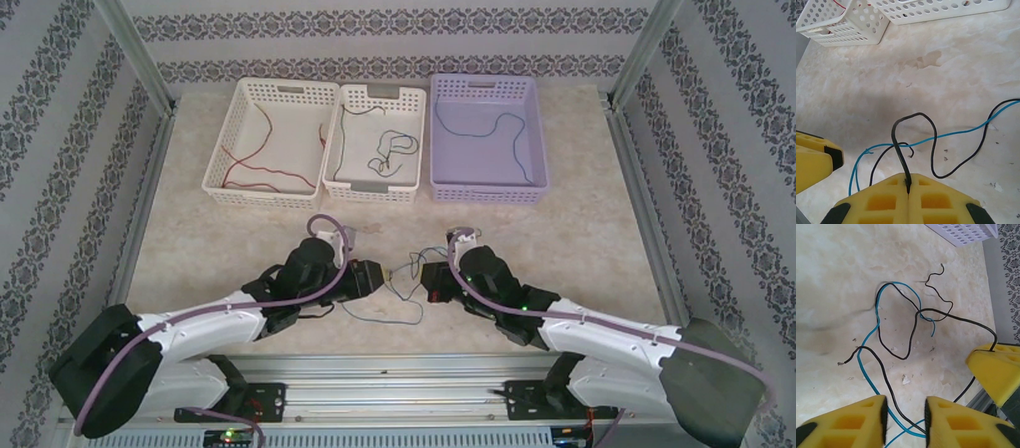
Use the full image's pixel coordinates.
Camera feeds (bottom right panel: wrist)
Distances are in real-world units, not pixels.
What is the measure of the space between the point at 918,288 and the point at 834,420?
238mm

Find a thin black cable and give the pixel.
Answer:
(904, 358)

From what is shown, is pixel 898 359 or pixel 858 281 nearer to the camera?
pixel 858 281

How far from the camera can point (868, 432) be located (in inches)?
2.35

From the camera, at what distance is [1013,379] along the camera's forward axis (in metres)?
0.124

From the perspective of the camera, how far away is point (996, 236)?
1.164 ft

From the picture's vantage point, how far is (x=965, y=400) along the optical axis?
36.0cm

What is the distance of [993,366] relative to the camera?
0.133 metres

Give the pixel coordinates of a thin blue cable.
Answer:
[864,374]

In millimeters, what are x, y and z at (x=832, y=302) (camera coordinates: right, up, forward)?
(-69, 30, 168)

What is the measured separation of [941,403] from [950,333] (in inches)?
10.69

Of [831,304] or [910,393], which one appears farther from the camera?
[910,393]

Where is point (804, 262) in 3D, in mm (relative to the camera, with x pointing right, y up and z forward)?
(-87, 62, 152)

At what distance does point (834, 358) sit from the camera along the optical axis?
16.3cm

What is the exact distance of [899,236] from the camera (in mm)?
256

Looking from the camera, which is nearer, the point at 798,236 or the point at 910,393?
the point at 798,236

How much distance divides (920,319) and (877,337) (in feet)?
0.296

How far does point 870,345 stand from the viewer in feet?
0.642

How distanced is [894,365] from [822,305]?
0.343 ft
